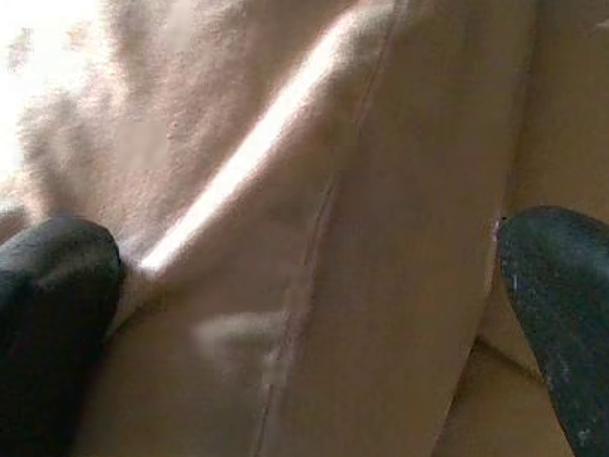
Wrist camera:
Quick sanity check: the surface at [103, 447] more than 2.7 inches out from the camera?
Yep.
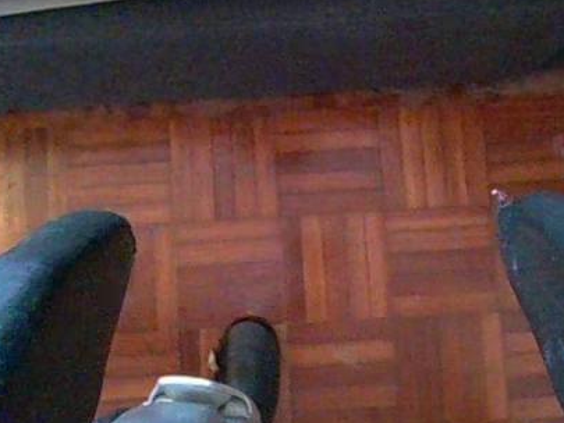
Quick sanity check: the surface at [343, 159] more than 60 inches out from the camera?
Nope.
